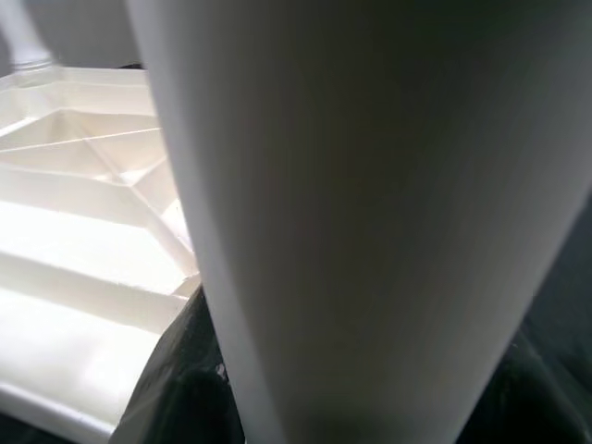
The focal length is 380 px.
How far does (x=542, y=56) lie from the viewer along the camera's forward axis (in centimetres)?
4.0

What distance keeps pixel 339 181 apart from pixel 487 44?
0.85 inches

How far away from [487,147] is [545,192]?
1.2 cm

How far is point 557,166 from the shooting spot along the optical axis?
48 mm

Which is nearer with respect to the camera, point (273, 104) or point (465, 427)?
point (273, 104)

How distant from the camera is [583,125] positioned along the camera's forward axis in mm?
45

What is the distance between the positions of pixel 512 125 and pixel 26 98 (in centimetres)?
44.9

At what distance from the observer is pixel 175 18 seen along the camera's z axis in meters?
0.042

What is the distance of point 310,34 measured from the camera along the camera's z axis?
39mm

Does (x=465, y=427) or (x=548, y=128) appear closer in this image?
(x=548, y=128)

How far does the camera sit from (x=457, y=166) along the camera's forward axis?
45mm

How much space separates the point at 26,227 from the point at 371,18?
231mm

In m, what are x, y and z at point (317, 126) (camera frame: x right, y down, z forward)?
(0.003, -0.011, 0.044)

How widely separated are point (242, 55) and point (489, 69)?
0.027 meters

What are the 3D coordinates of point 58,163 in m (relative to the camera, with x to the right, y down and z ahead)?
(-0.162, -0.037, 0.253)

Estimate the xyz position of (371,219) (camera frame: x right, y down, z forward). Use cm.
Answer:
(1.0, 0.0, 4.8)

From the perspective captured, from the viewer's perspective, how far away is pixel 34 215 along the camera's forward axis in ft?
0.710

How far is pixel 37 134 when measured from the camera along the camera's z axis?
302mm

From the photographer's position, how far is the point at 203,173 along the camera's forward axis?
0.051m
